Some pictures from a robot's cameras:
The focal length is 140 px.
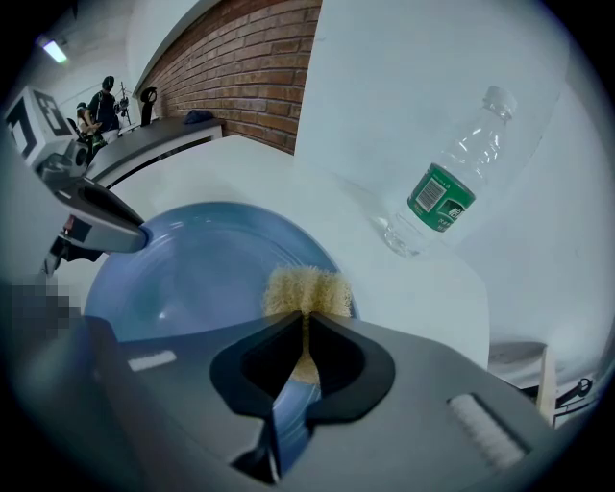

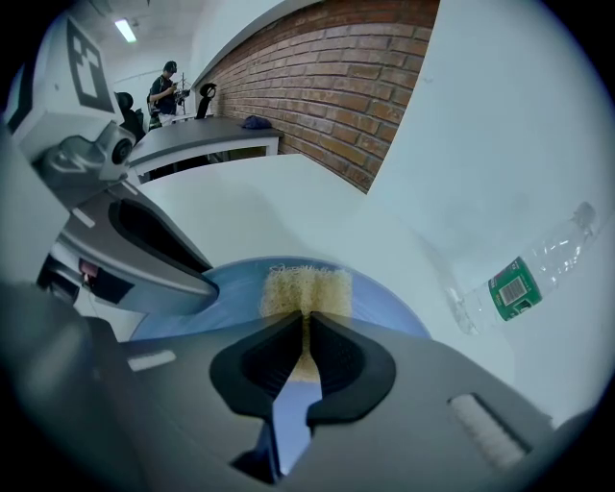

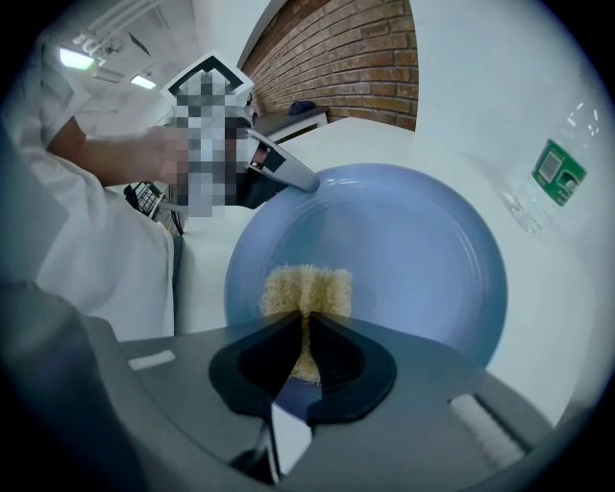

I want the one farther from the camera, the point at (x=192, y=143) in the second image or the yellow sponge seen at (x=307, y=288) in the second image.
point at (x=192, y=143) in the second image
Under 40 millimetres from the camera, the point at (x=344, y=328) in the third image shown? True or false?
False.
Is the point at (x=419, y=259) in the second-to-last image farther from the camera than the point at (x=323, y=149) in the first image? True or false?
False.
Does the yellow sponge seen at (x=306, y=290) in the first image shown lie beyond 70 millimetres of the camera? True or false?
True.
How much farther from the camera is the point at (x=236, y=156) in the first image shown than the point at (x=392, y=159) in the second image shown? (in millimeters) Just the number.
58
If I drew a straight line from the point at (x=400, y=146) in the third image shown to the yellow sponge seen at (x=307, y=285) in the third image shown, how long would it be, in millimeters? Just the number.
328
